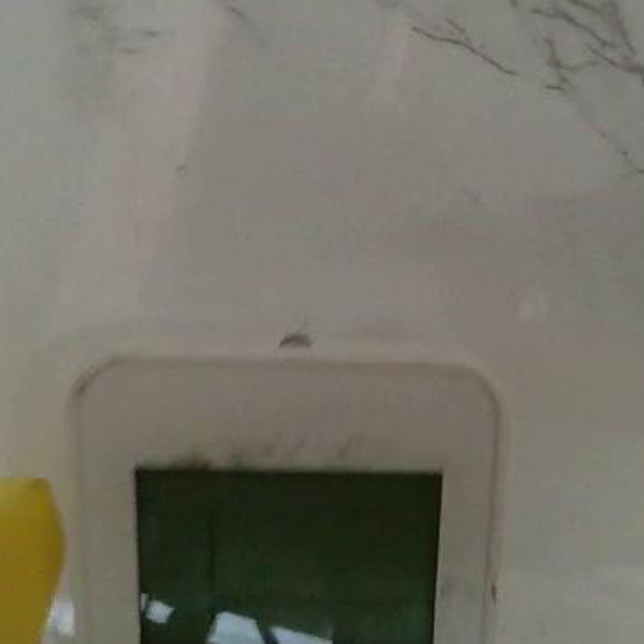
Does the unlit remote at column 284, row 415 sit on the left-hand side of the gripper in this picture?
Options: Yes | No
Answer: Yes
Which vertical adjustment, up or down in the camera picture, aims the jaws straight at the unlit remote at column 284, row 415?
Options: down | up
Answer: up
